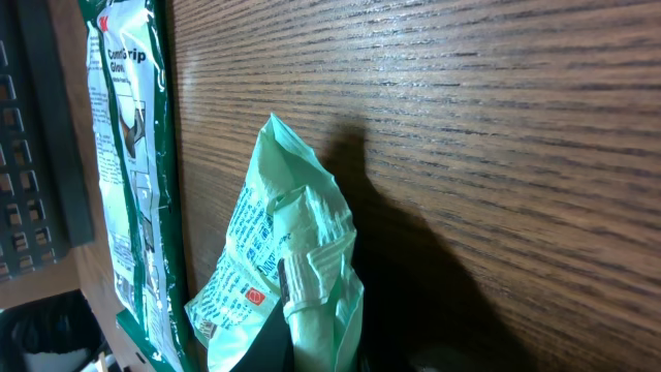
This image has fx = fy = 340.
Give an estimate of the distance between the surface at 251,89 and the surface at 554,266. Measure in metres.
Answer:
0.10
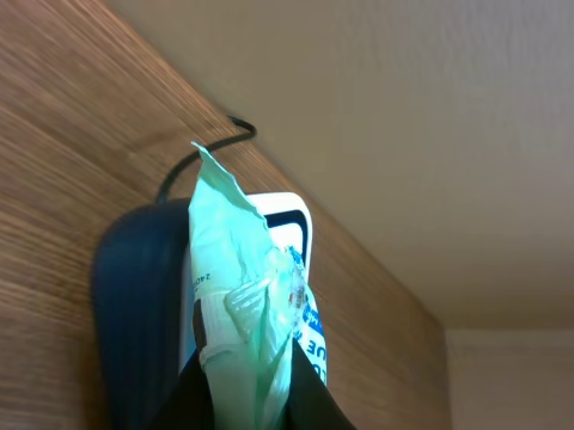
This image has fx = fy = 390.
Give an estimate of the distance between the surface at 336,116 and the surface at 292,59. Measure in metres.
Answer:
0.06
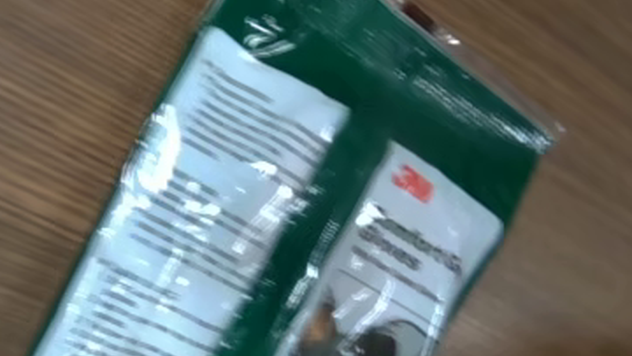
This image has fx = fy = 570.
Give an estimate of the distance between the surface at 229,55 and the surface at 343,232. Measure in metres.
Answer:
0.07
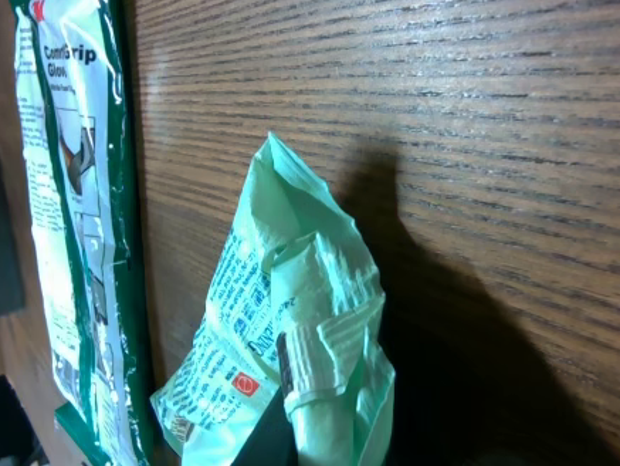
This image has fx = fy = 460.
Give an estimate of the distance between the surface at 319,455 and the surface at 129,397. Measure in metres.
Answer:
0.17
